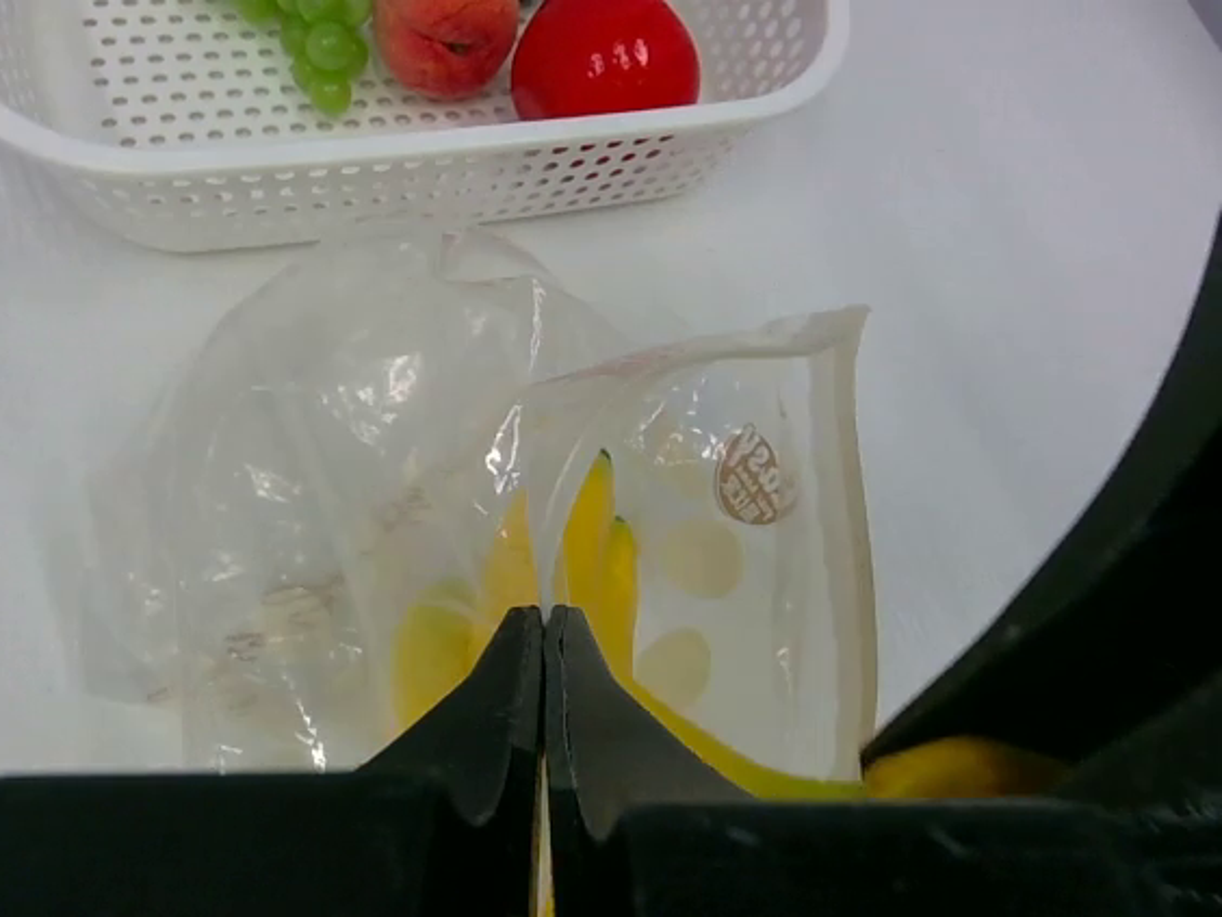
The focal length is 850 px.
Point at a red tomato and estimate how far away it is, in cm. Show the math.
Pixel: (594, 55)
Endpoints: (514, 59), (696, 59)
Size in pixels = 696 - 514 = 182 px
Physical size ≈ 7.6 cm
Distance = focal length × physical size / size in pixels = 850 × 7.6 / 182 = 35.5 cm
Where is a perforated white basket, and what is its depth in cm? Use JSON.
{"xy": [165, 113], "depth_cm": 36.3}
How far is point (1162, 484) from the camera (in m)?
0.13
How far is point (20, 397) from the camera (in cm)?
32.0
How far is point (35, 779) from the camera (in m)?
0.04
